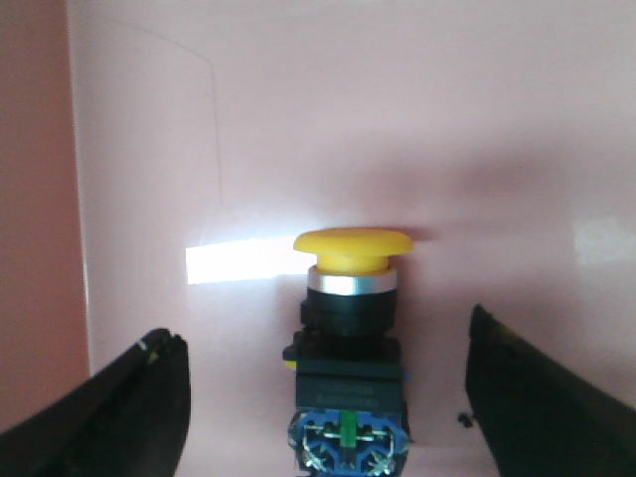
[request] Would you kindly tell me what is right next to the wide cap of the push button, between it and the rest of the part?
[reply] A shiny silver ring is right next to the cap.
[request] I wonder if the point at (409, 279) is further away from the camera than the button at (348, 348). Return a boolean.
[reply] True
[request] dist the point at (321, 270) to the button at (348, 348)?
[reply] approx 1.0 inches
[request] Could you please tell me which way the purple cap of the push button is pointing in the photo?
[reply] The cap is actually yellow rather than purple, and it points towards the top of the photo.
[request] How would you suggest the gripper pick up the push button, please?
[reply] Gently grip the body's sides, please.
